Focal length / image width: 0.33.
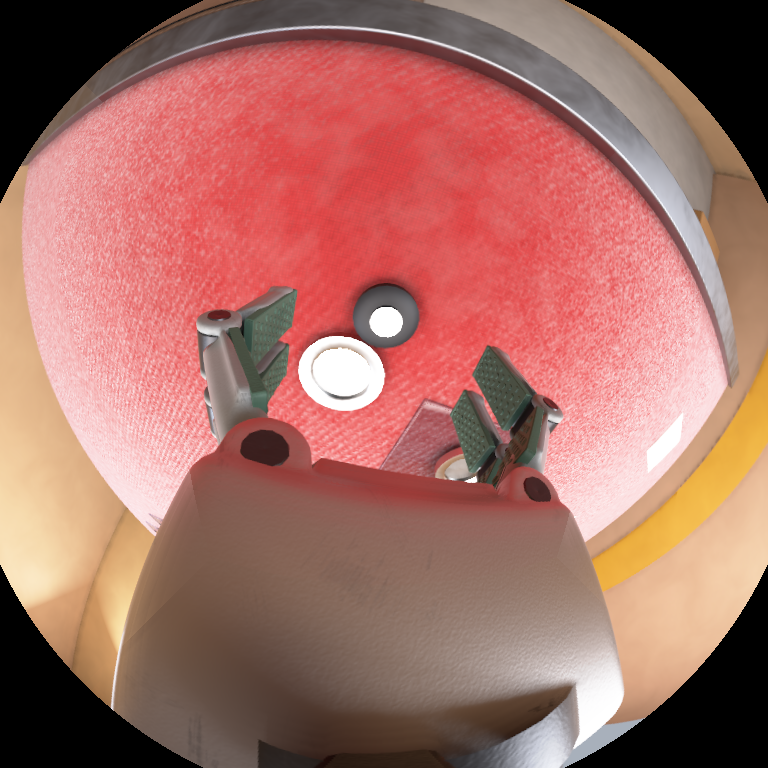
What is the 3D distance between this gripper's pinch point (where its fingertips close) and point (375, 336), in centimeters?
14.3

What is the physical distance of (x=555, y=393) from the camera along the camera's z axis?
1.096 ft

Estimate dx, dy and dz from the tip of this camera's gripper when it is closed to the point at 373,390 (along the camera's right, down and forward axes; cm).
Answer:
(-1.3, 1.8, 18.4)

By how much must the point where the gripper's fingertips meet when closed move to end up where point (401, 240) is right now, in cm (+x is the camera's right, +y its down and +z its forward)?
(1.8, -13.4, 10.0)

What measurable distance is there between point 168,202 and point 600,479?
3.474 feet

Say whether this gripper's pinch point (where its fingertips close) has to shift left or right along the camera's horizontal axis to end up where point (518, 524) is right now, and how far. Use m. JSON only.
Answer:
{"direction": "right", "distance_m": 0.024}

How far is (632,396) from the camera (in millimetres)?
342

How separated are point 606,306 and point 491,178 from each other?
0.778ft

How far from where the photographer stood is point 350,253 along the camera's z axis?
23.5 cm

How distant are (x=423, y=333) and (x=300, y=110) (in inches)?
11.51

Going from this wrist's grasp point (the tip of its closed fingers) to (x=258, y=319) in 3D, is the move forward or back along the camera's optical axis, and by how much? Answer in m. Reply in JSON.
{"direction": "back", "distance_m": 0.051}

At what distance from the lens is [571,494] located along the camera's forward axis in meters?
0.528

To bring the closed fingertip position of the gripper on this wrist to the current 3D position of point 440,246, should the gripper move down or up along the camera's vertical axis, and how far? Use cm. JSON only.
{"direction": "up", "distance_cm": 13.0}

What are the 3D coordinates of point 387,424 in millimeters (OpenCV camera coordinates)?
(5, 58, 362)

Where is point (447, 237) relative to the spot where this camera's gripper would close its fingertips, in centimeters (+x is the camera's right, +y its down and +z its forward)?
(6.5, -13.9, 9.6)

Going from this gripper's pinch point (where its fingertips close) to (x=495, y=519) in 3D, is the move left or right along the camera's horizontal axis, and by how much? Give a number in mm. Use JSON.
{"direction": "right", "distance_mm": 19}

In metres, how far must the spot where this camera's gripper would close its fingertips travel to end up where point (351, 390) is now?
0.202

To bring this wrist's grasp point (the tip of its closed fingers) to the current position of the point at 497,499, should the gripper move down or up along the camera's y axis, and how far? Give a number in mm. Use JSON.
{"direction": "down", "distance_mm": 33}

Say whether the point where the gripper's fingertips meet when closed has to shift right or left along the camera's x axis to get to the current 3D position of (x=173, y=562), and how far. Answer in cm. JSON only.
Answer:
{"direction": "left", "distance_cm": 2.4}

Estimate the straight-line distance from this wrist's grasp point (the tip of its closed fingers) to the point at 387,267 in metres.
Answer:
0.159
